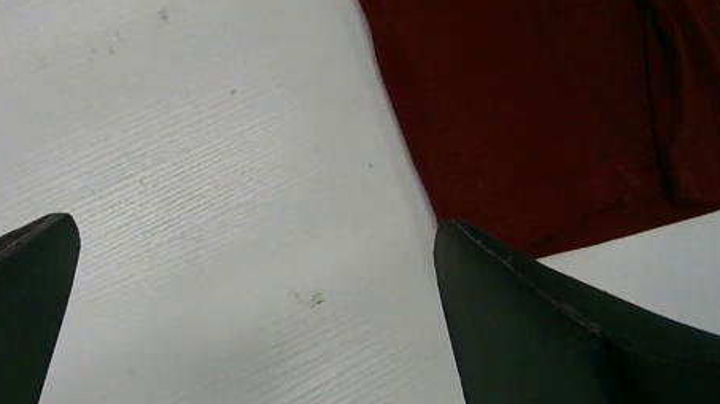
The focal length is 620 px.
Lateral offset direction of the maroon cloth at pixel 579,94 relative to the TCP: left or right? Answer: right
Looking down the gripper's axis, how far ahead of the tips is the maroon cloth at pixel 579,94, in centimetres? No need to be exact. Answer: 20 centimetres
